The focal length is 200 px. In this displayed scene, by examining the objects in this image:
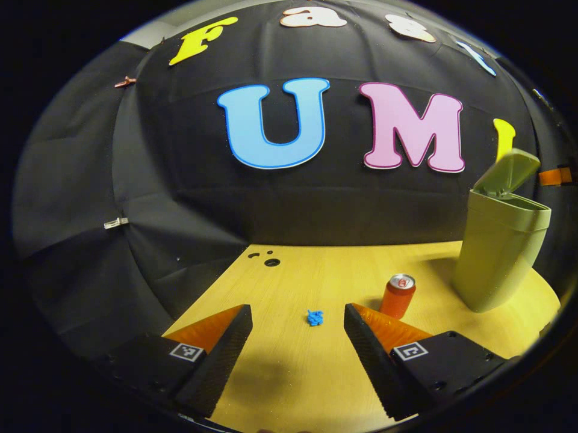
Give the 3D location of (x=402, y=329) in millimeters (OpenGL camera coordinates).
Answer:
(74, -83, -89)

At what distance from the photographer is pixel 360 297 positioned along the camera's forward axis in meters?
0.41

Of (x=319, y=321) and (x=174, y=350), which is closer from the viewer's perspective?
(x=174, y=350)

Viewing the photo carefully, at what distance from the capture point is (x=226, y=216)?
2.231 ft

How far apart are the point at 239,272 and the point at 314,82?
27.42 inches

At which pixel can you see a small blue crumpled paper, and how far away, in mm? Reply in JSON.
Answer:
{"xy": [315, 317], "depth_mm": 344}

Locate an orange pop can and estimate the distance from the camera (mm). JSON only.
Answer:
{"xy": [398, 296], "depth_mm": 290}

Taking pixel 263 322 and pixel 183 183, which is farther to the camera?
pixel 183 183

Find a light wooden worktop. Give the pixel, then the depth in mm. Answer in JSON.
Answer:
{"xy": [329, 264], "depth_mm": 576}

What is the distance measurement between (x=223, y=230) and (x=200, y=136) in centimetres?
40.1

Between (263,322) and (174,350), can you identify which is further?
(263,322)

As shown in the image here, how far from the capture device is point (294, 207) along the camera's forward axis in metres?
0.62

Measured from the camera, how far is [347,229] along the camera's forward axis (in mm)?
624

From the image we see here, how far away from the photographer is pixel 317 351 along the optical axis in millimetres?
266

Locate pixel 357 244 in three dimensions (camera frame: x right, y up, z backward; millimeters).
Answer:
(242, -111, -645)

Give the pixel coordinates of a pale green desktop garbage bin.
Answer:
[500, 252]

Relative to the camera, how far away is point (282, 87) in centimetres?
44.5

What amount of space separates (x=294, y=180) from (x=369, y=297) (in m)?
0.43

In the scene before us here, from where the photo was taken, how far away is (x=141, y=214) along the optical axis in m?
0.56

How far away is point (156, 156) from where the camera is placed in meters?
0.57

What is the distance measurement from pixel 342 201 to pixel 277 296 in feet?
1.21
